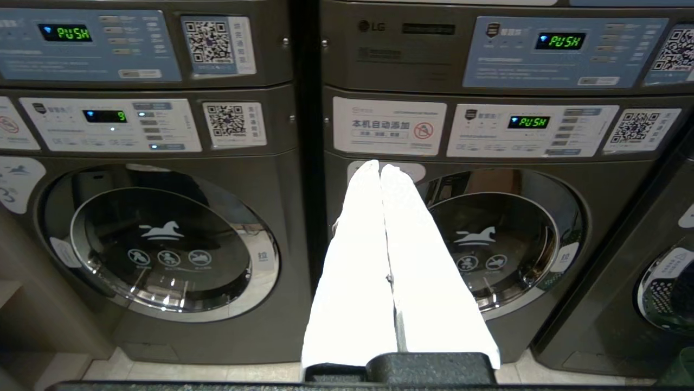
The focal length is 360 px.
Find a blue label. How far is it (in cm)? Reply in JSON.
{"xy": [567, 53], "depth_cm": 53.8}
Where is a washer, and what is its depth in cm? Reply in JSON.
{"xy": [162, 216], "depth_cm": 78.6}
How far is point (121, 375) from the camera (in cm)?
115.6
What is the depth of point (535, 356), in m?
1.218
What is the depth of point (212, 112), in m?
0.611
